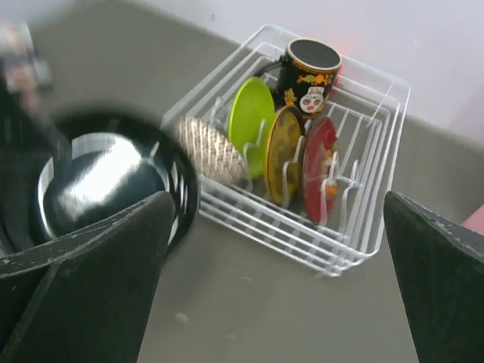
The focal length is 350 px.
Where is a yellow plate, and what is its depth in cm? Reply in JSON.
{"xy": [288, 127], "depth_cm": 53.2}
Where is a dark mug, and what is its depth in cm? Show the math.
Location: (309, 64)
Edges: (271, 62), (331, 88)
Size in pixels = sqrt((331 - 271)^2 + (88 - 62)^2) = 65 px
Physical size: about 11.5 cm
Distance = focal length * physical size / size in pixels = 350 * 11.5 / 65 = 61.9 cm
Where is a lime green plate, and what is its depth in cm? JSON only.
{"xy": [252, 107], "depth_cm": 51.7}
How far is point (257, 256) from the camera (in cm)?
48.3
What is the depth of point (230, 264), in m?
0.465
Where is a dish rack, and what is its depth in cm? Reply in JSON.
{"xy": [365, 108], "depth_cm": 78.4}
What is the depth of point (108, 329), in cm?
9.4
